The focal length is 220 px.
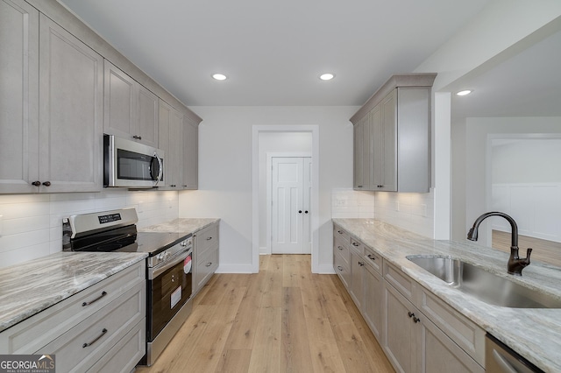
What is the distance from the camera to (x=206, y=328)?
223 centimetres

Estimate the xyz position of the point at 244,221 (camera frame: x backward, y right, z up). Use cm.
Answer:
(-362, -60, -58)

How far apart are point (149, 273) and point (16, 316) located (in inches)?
34.3

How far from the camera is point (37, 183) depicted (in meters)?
1.20

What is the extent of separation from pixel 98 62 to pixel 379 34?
2.21m

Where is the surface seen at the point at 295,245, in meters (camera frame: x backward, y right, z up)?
(-4.74, 0.33, -1.27)

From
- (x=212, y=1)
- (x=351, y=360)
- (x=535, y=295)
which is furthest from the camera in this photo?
(x=351, y=360)

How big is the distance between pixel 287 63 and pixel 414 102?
1.35 metres

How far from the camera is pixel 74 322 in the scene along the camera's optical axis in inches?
43.4

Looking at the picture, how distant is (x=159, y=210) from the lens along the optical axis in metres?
3.04

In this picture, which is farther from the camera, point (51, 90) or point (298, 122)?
point (298, 122)

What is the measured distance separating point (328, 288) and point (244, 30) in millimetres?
3164

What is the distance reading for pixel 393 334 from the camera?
162 centimetres

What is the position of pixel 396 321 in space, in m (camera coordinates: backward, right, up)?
(-1.57, 0.83, -0.96)

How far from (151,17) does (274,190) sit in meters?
3.46

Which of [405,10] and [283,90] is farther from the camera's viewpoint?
[283,90]

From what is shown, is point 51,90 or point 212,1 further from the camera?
point 212,1

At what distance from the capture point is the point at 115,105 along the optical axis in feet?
5.89

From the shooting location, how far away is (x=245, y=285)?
3.17m

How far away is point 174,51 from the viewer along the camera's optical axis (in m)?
2.11

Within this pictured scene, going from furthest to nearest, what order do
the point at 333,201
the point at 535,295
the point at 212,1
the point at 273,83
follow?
the point at 333,201, the point at 273,83, the point at 212,1, the point at 535,295

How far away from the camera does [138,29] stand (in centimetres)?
181

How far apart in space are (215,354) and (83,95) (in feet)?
7.37
